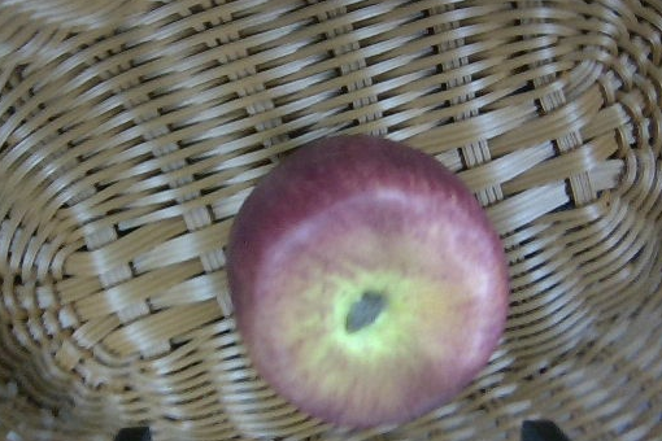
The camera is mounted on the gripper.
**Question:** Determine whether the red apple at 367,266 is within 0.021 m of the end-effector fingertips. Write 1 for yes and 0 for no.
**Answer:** 0

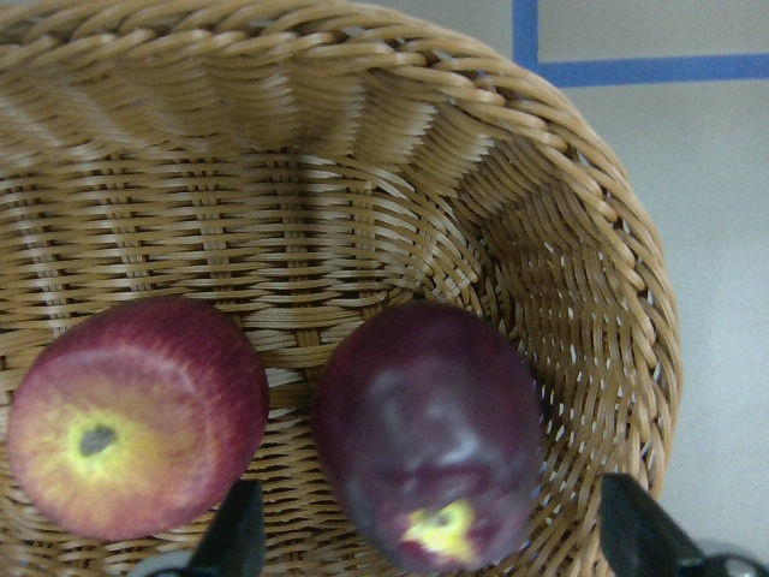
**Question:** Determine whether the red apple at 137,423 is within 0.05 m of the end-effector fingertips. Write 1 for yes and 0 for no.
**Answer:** 0

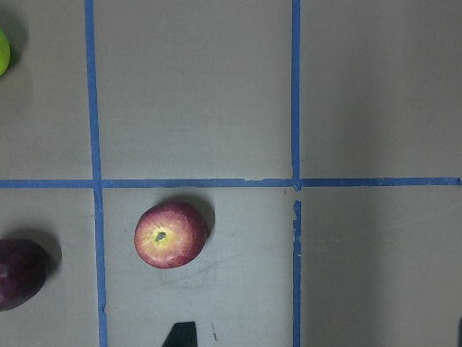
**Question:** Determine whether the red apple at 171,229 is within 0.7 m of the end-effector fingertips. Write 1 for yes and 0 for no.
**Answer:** 1

